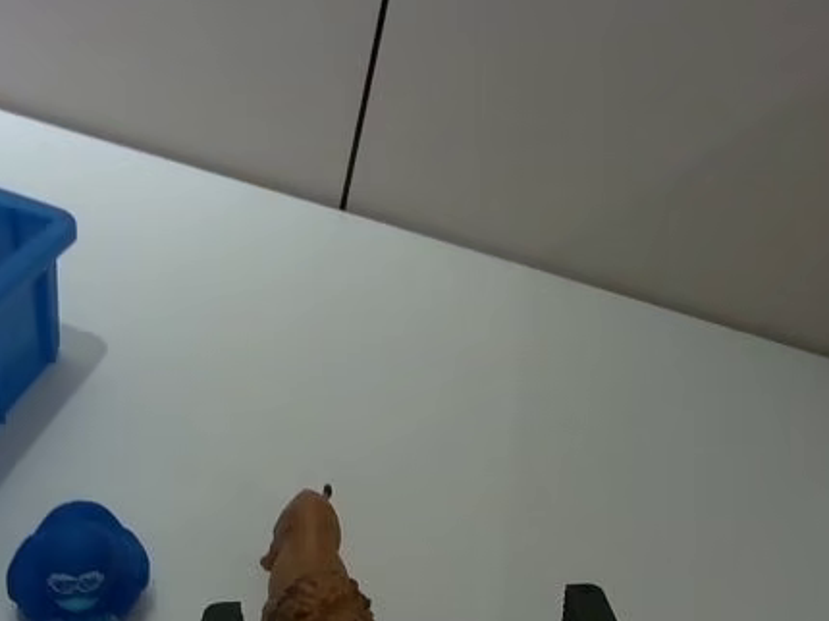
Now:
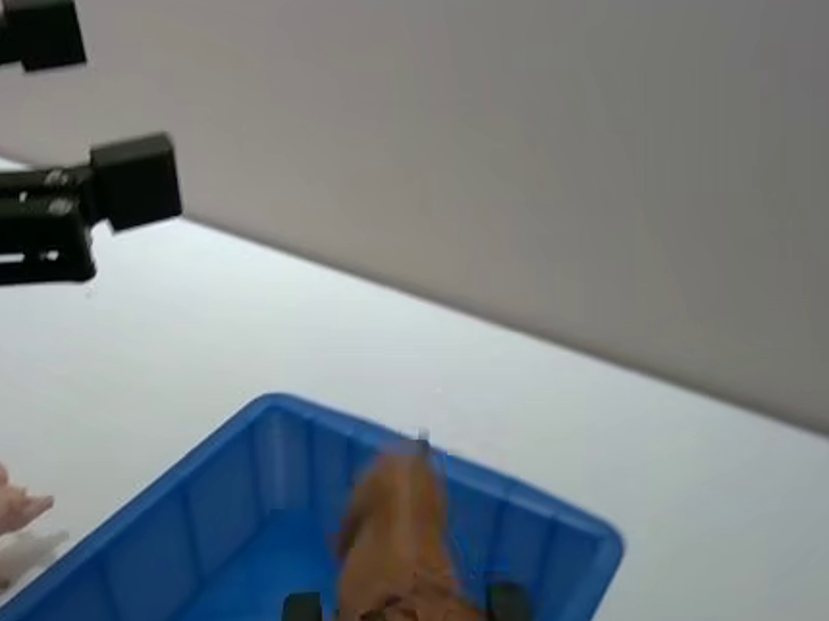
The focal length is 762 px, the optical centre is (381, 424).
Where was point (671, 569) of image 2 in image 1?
[173, 294]
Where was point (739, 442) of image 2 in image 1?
[253, 209]
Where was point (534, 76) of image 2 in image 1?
out of view
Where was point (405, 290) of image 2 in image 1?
out of view
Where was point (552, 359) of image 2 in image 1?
[87, 148]
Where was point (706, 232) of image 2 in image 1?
[202, 13]
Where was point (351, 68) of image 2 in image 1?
out of view
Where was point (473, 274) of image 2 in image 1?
[1, 67]
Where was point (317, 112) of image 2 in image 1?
out of view
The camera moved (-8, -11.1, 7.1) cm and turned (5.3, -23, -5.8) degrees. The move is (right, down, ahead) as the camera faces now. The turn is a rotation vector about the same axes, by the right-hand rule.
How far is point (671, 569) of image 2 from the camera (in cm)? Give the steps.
In image 1: (173, 294)
Lens distortion: small
Without the rotation = (173, 294) rotated by (-5.3, 23, 5.8) degrees = (495, 364)
Shift in y = 364 − 569 = -205 px
Pixels from centre = 364 − 424 = -60 px
Depth = (focal length × move down − pixels from centre × move ahead) ÷ shift = (762 × (-11.1) − (-60) × 7.1) ÷ (-205) = (-8458.2 − (-426)) ÷ (-205) = -8032.2 ÷ (-205) = 39.2 cm
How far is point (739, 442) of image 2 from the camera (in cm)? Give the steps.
In image 1: (253, 209)
Lens distortion: small
Without the rotation = (253, 209) rotated by (-5.3, 23, 5.8) degrees = (582, 285)
Shift in x = 582 − 739 = -157 px
Pixels from centre = 582 − 381 = 201 px
Depth = (focal length × move right − pixels from centre × move ahead) ÷ shift = (762 × (-8) − 201 × 7.1) ÷ (-157) = (-6096 − 1427.1) ÷ (-157) = -7523.1 ÷ (-157) = 47.9 cm
